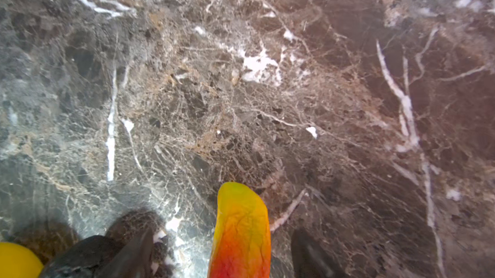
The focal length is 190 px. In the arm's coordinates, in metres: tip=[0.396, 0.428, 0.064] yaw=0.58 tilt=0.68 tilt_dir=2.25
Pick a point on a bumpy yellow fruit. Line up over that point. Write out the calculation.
Bumpy yellow fruit: at (1, 268)
Spot straight below the gripper: (220, 232)
Error right in the picture ≈ -0.134 m
Error up in the picture ≈ -0.024 m
Picture right, in the arm's axes = (cos(yaw), sin(yaw)) = (cos(0.58), sin(0.58)) = (0.836, 0.548)
Picture up, in the arm's axes = (-sin(yaw), cos(yaw)) = (-0.548, 0.836)
Move = error right * picture right + error up * picture up = -0.134 * (0.836, 0.548) + (-0.024) * (-0.548, 0.836) = (-0.099, -0.093) m
Target = tip + move = (0.396, 0.428) + (-0.099, -0.093) = (0.297, 0.335) m
Distance to move = sqrt((-0.099)^2 + (-0.093)^2) = 0.136 m
Lined up before the move (within 0.02 m)? 0.136 >= 0.02, so no
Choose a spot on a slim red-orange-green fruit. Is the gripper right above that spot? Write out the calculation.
Slim red-orange-green fruit: at (239, 271)
Spot straight below the gripper: (220, 232)
Error right in the picture ≈ 0.009 m
Error up in the picture ≈ -0.015 m
Picture right, in the arm's axes = (cos(yaw), sin(yaw)) = (cos(0.58), sin(0.58)) = (0.836, 0.548)
Picture up, in the arm's axes = (-sin(yaw), cos(yaw)) = (-0.548, 0.836)
Move = error right * picture right + error up * picture up = 0.009 * (0.836, 0.548) + (-0.015) * (-0.548, 0.836) = (0.016, -0.008) m
Target = tip + move = (0.396, 0.428) + (0.016, -0.008) = (0.412, 0.420) m
Distance to move = sqrt(0.016^2 + (-0.008)^2) = 0.018 m
Lined up (within 0.02 m)? 0.018 < 0.02, so yes
